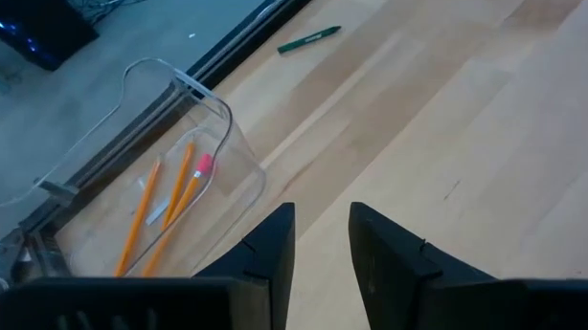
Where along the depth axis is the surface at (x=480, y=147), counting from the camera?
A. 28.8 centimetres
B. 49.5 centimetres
A. 28.8 centimetres
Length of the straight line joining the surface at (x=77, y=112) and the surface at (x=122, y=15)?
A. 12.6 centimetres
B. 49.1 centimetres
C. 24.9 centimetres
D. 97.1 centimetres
D. 97.1 centimetres
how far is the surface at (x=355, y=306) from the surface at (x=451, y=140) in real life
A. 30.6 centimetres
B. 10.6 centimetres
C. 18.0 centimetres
C. 18.0 centimetres
